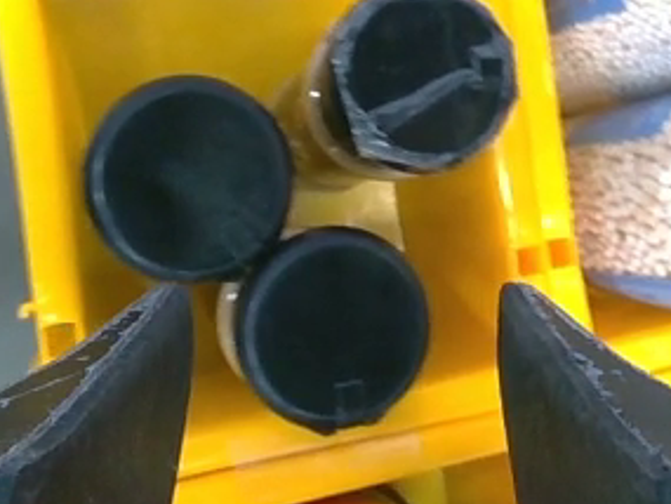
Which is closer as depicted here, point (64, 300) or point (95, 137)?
point (95, 137)

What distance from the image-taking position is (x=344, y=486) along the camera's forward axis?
0.217 meters

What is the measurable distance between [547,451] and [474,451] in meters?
0.122

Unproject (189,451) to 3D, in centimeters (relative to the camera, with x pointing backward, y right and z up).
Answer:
(-20.8, -3.2, -4.3)

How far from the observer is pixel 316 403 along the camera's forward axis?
0.186 metres

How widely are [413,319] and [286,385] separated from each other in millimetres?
29

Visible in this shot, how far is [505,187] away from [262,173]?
0.238ft

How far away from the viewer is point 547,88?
0.229m

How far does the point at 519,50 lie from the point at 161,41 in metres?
0.112

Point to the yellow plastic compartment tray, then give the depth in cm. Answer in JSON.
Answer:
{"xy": [15, 78], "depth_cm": 19.8}

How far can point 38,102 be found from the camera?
0.200 metres

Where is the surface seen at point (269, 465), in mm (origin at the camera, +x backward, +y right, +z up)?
(-212, -15, -47)

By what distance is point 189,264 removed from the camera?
17.8cm

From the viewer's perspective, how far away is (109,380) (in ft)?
0.349

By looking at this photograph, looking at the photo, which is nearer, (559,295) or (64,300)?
(64,300)

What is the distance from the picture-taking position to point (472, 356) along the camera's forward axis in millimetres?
235

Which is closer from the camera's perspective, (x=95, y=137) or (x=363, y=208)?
(x=95, y=137)

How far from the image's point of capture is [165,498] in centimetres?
13.3
